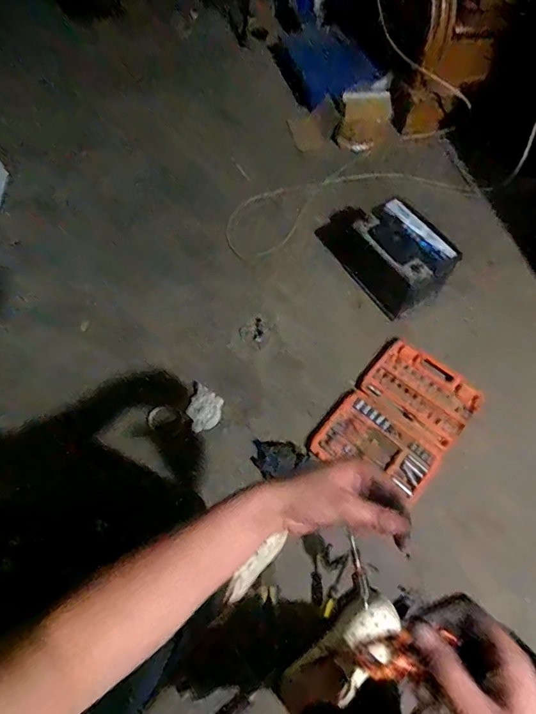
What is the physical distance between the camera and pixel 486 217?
126.7 cm

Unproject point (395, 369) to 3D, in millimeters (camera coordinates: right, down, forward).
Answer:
(326, 32, 1024)

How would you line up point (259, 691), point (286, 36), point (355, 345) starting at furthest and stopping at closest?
point (286, 36) → point (355, 345) → point (259, 691)

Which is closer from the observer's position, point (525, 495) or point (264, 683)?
point (264, 683)

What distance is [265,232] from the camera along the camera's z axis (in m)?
1.25

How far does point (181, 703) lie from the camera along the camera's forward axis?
2.434 ft

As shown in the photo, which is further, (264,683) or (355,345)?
(355,345)

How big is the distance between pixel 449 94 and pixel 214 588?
1.55 meters

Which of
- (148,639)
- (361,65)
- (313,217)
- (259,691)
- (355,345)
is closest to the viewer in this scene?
(148,639)

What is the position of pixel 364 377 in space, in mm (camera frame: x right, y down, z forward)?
(243, 53, 1013)

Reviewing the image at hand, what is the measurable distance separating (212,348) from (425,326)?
1.999ft

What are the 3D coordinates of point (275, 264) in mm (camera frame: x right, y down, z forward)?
(22, -283, 1216)

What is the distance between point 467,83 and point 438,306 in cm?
75.2

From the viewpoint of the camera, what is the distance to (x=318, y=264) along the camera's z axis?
1.24 m

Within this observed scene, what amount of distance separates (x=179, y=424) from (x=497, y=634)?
0.81 meters

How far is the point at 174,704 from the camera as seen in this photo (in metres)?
0.74

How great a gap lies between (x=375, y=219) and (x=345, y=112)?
548 mm

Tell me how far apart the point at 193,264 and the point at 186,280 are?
5.5cm

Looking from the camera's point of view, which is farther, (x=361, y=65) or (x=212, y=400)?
(x=361, y=65)

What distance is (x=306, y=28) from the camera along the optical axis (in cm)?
165.7

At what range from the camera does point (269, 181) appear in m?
1.72

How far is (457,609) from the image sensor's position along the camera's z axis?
29.6cm

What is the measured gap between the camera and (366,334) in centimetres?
116.4
